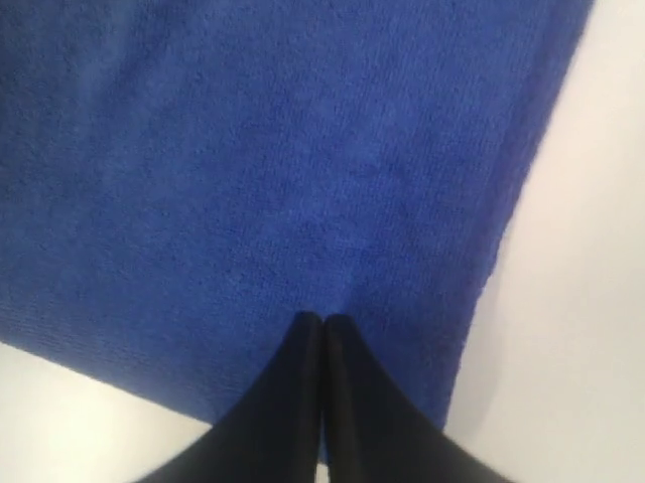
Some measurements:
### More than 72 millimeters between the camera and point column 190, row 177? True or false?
true

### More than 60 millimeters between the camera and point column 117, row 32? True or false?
true

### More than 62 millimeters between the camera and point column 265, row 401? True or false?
true

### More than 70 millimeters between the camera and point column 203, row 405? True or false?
true

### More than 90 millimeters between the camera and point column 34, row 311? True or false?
true

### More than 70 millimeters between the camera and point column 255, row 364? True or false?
true

